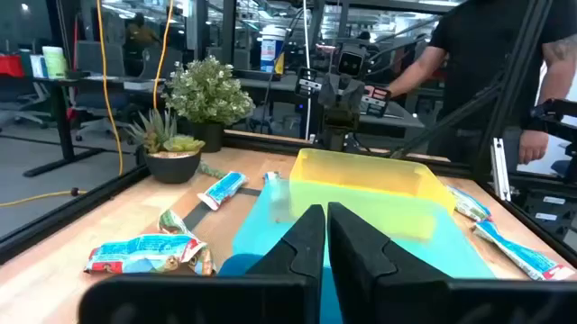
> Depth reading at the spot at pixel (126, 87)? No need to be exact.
roughly 2.0 m
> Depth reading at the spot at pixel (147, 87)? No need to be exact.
roughly 2.0 m
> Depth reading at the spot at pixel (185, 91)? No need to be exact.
roughly 0.6 m
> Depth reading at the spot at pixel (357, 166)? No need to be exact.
roughly 0.6 m
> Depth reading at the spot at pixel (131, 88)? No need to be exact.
roughly 2.0 m
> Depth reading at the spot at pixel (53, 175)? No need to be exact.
roughly 2.6 m
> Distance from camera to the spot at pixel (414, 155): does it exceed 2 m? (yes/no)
no
